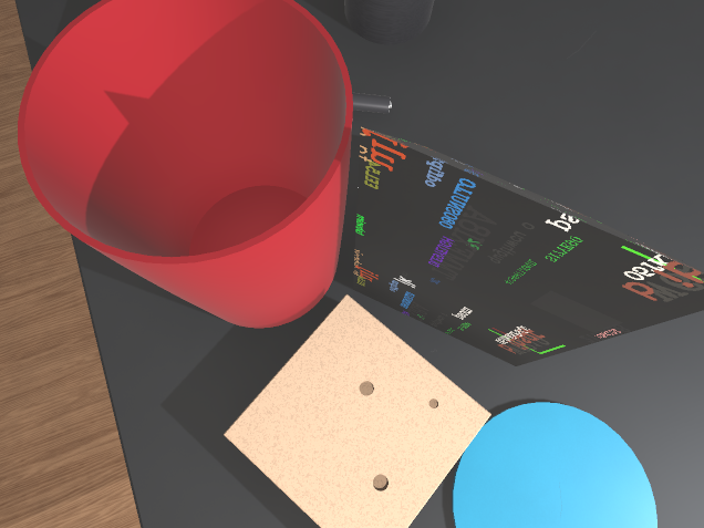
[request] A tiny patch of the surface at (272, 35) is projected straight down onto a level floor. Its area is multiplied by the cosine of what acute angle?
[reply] about 89°
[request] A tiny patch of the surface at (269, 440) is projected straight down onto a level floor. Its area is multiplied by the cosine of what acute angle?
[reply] about 0°
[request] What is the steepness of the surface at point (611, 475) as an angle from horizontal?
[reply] about 0°
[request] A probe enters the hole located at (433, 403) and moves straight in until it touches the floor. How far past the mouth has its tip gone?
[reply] about 0.4 cm
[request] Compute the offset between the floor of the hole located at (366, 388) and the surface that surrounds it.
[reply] about 1.1 cm
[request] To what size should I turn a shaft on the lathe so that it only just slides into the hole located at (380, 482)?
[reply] about 0.7 cm
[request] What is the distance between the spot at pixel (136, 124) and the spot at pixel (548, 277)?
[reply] about 17.4 cm
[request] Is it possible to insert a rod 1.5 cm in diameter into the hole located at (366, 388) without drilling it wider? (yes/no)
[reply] no
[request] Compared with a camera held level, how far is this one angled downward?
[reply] about 73°
